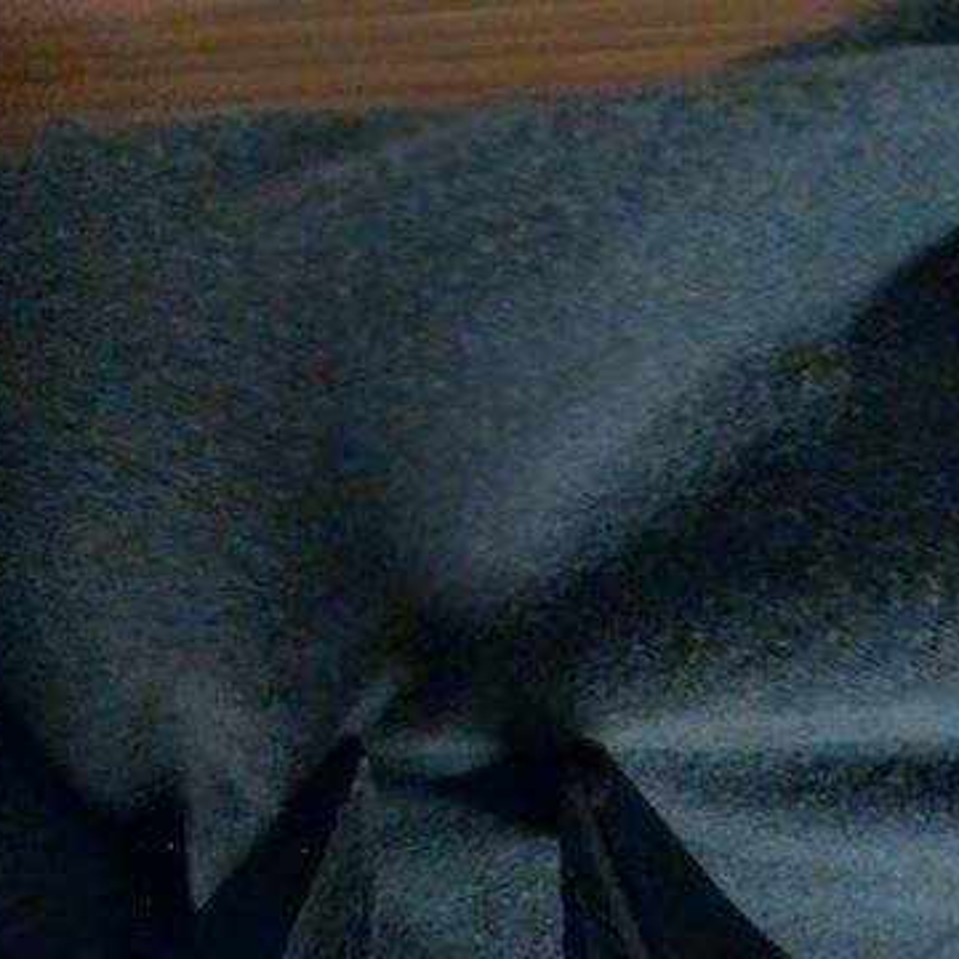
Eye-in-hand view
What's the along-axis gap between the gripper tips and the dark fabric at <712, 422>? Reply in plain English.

Around 1 inch to go.

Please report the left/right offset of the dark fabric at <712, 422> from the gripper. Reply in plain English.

It comes to 1 inch to the right.

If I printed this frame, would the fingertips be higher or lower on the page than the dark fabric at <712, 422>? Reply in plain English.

The fingertips are lower in the frame.

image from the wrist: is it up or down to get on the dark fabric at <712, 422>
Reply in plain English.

The answer is up.

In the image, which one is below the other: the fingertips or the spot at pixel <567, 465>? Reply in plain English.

In the image, the fingertips are below the spot at pixel <567, 465>.

